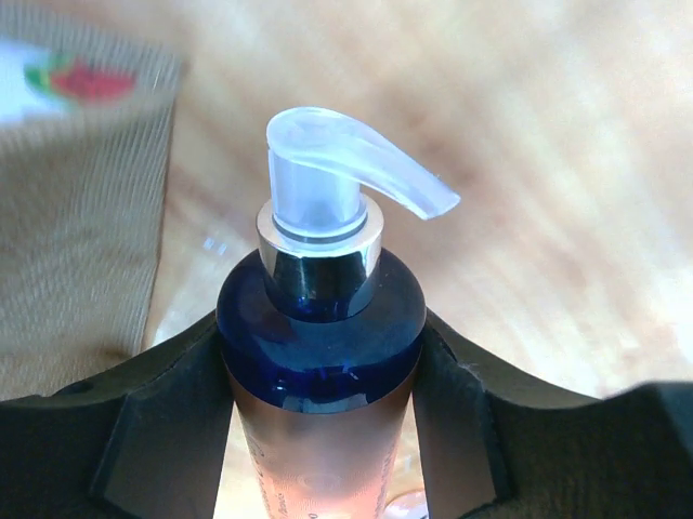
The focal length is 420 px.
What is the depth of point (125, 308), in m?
0.18
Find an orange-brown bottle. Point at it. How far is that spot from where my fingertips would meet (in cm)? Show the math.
Where the fingertips would meet: pixel (325, 312), depth ~ 14.9 cm
Orange-brown bottle: pixel (321, 310), depth ~ 9.8 cm
Forward = object depth - fingertip depth = 9.8 - 14.9 = -5.1 cm
Right of the fingertips ~ 0.1 cm
Down from the fingertips ~ -0.7 cm
Straight-line distance = sqrt(forward**2 + right**2 + down**2) = sqrt((-5.1)**2 + 0.1**2 + (-0.7)**2) = 5.1 cm
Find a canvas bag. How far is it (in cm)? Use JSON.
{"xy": [82, 173], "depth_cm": 14.6}
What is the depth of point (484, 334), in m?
0.19
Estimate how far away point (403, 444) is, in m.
0.23
